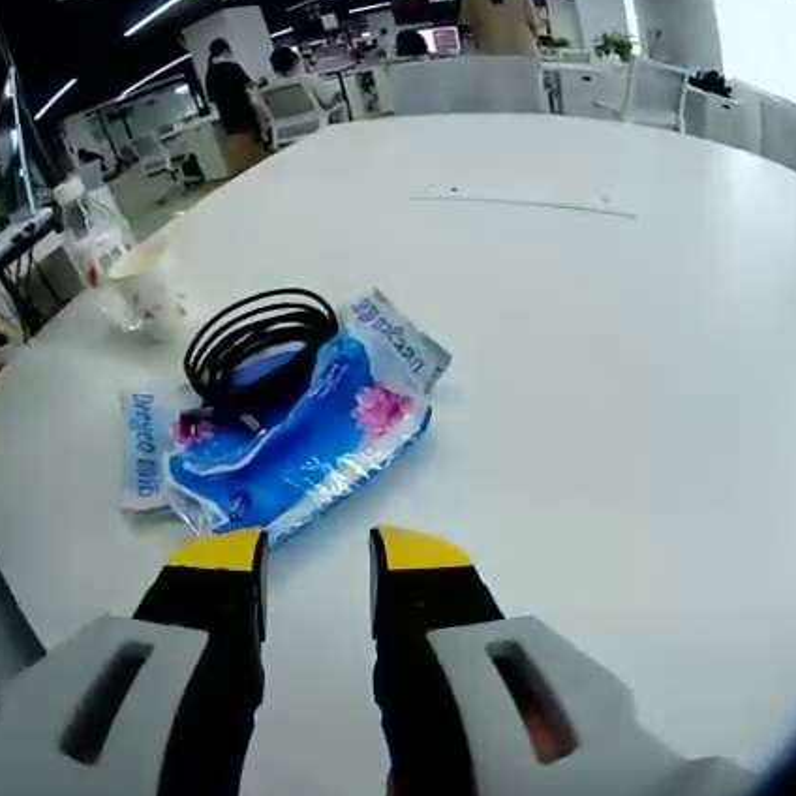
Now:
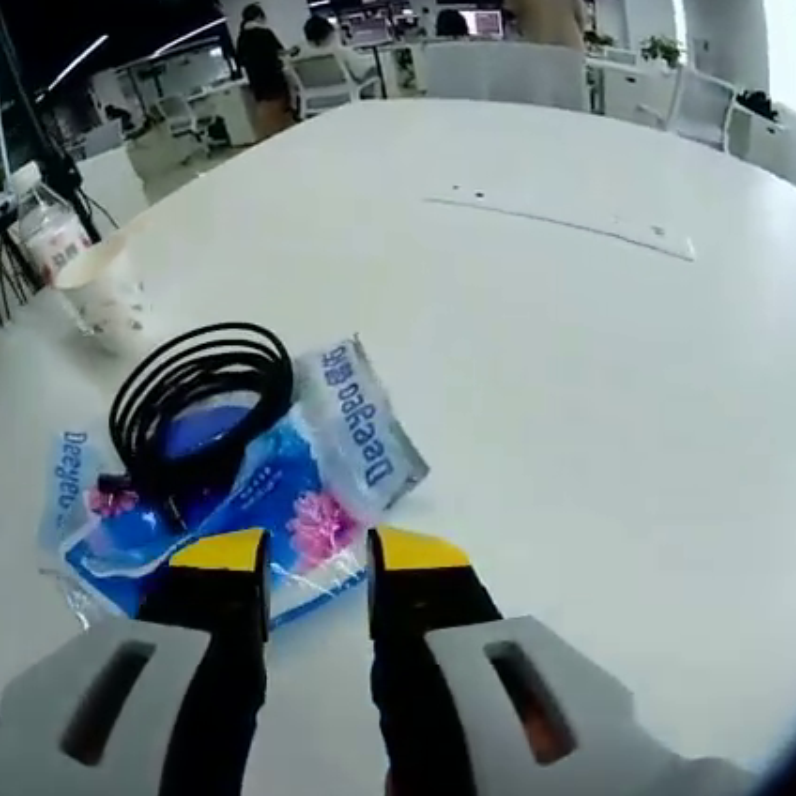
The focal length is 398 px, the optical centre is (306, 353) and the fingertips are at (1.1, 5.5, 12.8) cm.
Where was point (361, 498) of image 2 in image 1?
[408, 381]
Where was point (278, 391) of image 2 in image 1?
[323, 333]
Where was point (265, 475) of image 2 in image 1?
[335, 369]
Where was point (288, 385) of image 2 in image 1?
[333, 325]
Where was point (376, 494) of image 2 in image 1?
[417, 379]
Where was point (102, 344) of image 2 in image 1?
[149, 333]
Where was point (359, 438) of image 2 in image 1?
[396, 346]
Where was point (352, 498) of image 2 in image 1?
[400, 383]
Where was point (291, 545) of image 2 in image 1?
[358, 426]
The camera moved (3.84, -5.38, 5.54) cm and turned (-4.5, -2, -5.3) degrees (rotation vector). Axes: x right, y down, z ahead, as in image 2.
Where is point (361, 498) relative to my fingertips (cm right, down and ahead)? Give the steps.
Match in image 1: (408, 381)
Lens distortion: small
With the camera's turn undone = (408, 381) rotated by (4.5, 2, 5.3) degrees = (421, 360)
Disparity in y = 360 - 498 = -138 px
Pixels from centre = 360 - 353 = 7 px
Depth = (focal length × move down - pixels from centre × move ahead) / disparity = (398 × (-5.38) - 7 × 5.54) / (-138) = (-2141.24 - 38.78) / (-138) = -2180.02 / (-138) = 15.8 cm
Right of the camera ≈ 2.3 cm
Down from the camera ≈ 6.1 cm
Offset = (right, down, depth) - fingertips = (2.3, 6.1, 15.8) - (1.1, 5.5, 12.8) = (1.2, 0.6, 3.0) cm
If I closed now, would that point be between the fingertips? no
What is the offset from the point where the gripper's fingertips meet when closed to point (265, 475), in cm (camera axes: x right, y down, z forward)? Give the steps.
Match in image 1: (335, 369)
Lens distortion: small
With the camera's turn undone = (335, 369) rotated by (4.5, 2, 5.3) degrees = (349, 341)
Disparity in y = 341 - 475 = -134 px
Pixels from centre = 341 - 353 = -12 px
Depth = (focal length × move down - pixels from centre × move ahead) / disparity = (398 × (-5.38) - (-12) × 5.54) / (-134) = (-2141.24 - (-66.48)) / (-134) = -2074.76 / (-134) = 15.5 cm
Right of the camera ≈ -1.6 cm
Down from the camera ≈ 4.9 cm
Offset = (right, down, depth) - fingertips = (-1.6, 4.9, 15.5) - (1.1, 5.5, 12.8) = (-2.7, -0.6, 2.7) cm
If I closed now, would that point be between the fingertips? no
